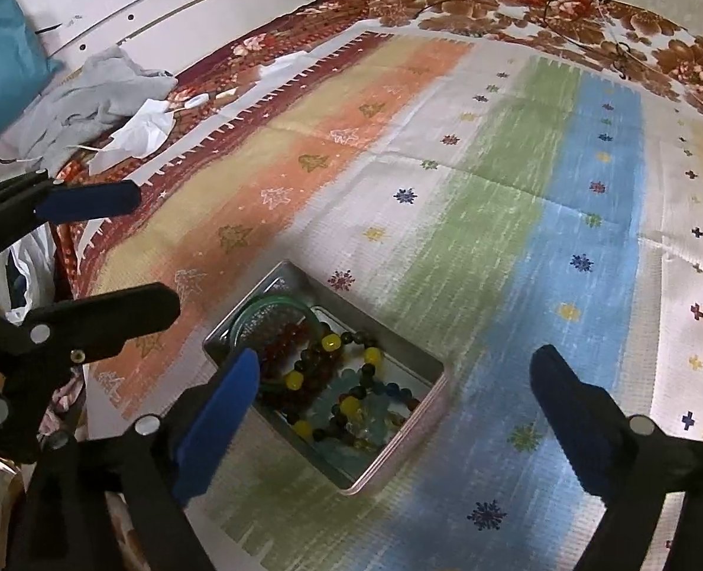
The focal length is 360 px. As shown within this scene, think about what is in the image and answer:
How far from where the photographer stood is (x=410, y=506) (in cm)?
20.7

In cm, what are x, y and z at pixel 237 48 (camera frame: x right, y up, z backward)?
(-30.4, 57.5, -73.5)

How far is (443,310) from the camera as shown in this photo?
292mm

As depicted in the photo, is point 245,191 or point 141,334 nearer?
point 141,334

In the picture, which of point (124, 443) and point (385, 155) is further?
point (385, 155)

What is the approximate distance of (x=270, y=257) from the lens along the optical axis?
35.0cm

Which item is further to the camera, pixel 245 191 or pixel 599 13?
pixel 599 13

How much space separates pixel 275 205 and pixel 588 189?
355 millimetres

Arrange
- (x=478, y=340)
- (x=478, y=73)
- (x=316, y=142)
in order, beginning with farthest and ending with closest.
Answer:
(x=478, y=73) > (x=316, y=142) > (x=478, y=340)

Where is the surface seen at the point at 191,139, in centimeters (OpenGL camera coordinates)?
(-26.7, 22.8, -51.6)

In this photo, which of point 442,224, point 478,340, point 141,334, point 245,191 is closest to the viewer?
point 141,334

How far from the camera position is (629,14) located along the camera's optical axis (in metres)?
0.530

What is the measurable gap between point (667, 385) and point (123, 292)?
1.151 ft

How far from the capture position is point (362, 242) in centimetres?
34.5

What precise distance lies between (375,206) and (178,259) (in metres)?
0.220

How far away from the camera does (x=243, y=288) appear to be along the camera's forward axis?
33.4 cm

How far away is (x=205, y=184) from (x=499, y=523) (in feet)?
1.545

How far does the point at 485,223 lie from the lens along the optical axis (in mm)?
336

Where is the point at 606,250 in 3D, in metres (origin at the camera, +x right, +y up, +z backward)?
(0.246, 0.030, -0.288)

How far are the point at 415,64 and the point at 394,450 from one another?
616 millimetres

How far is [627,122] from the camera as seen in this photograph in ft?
1.290

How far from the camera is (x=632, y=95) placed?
43.5 cm

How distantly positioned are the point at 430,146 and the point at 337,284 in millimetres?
218
